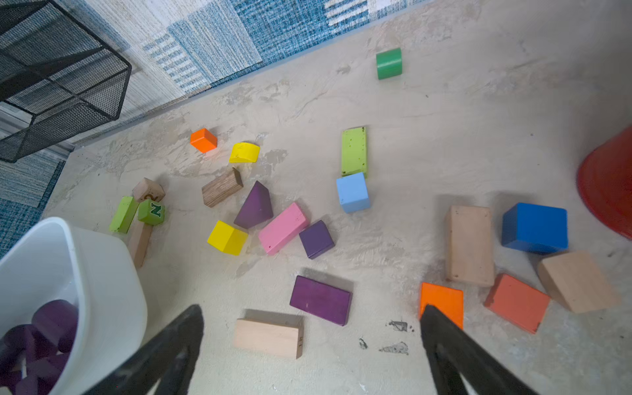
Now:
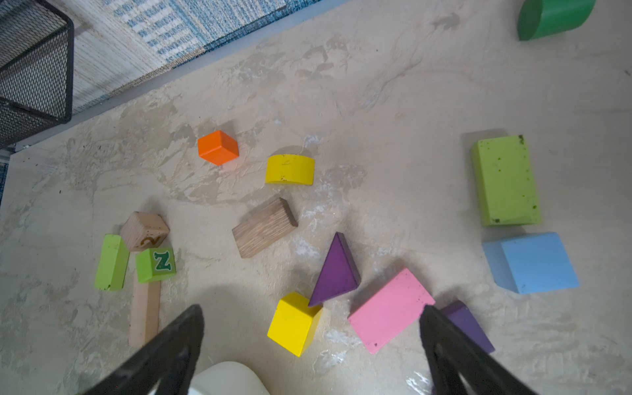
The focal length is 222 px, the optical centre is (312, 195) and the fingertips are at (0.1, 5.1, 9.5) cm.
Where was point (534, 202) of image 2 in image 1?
[363, 161]
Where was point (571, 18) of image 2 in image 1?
[394, 68]
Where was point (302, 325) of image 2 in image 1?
[227, 232]
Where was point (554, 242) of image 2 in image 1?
[359, 176]
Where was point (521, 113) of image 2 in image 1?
[373, 118]
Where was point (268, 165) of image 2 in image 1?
[232, 151]
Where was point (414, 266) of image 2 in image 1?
[304, 205]
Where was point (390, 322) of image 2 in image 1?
[279, 233]
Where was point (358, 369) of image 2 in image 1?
[262, 269]
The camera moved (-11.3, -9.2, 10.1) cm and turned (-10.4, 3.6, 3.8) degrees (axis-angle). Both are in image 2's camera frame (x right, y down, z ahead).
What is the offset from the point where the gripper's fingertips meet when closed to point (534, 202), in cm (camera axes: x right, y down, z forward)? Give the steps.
Match in image 1: (363, 161)
Lens distortion: small
With the camera's turn undone = (363, 161) rotated by (10.4, -3.6, -3.8) degrees = (347, 116)
Disparity in x = 347 − 534 = -187 px
Pixels from centre = 347 − 312 = 35 px
Depth = (focal length × move right − pixels from centre × move ahead) ÷ disparity = (222 × (-11.3) − 35 × 10.1) ÷ (-187) = (-2508.6 − 353.5) ÷ (-187) = -2862.1 ÷ (-187) = 15.3 cm
Right of the camera = (x − centre x) × depth ÷ focal length = (534 − 312) × 15.3 ÷ 222 = 15.3 cm
Down from the camera = (y − centre y) × depth ÷ focal length = (202 − 195) × 15.3 ÷ 222 = 0.5 cm
Offset = (right, down, depth) − fingertips = (15.3, 0.5, 15.3) − (0.1, 5.1, 9.5) = (15.2, -4.6, 5.8) cm
Between the fingers? no
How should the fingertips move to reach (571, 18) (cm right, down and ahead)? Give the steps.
Match in image 1: (394, 68)
Lens distortion: small
With the camera's turn undone = (394, 68) rotated by (10.4, -3.6, -3.8) degrees = (378, 6)
Disparity in x = 378 − 571 = -193 px
Pixels from centre = 378 − 312 = 66 px
Depth = (focal length × move right − pixels from centre × move ahead) ÷ disparity = (222 × (-11.3) − 66 × 10.1) ÷ (-193) = (-2508.6 − 666.6) ÷ (-193) = -3175.2 ÷ (-193) = 16.5 cm
Right of the camera ≈ 19.4 cm
Down from the camera ≈ -12.3 cm
Offset = (right, down, depth) − fingertips = (19.4, -12.3, 16.5) − (0.1, 5.1, 9.5) = (19.3, -17.4, 7.0) cm
Between the fingers? no
